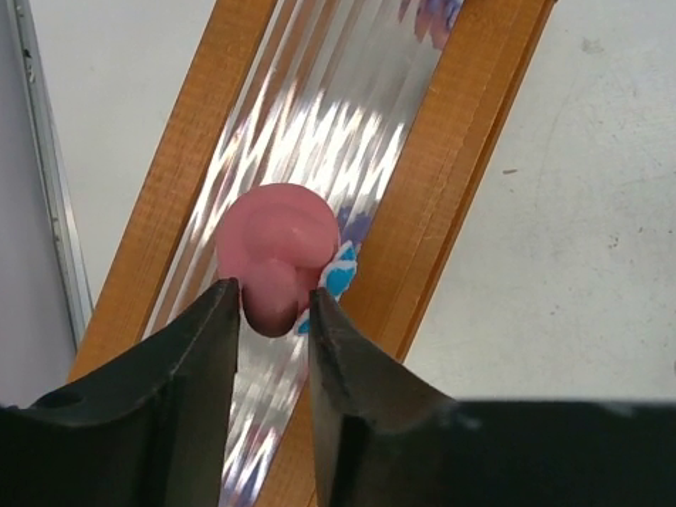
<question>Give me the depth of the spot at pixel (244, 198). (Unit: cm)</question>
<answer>Roughly 15.9 cm</answer>
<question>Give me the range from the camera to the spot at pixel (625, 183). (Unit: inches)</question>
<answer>Roughly 20.2 in</answer>
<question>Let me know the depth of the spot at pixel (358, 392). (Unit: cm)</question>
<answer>Roughly 7.9 cm</answer>
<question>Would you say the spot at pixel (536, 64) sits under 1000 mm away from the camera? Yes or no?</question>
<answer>Yes</answer>
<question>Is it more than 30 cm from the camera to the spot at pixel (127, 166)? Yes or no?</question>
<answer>Yes</answer>
